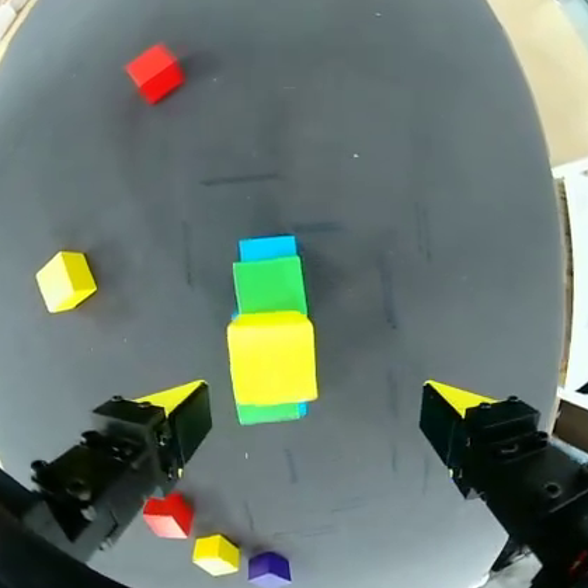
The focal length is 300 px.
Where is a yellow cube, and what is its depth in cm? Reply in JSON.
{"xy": [271, 344], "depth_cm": 9.9}
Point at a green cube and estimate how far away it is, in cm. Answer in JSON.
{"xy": [268, 284], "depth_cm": 13.0}
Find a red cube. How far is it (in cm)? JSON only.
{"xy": [156, 73], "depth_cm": 13.8}
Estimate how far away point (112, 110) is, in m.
0.157
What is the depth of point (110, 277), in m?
0.165
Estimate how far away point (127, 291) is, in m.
0.168
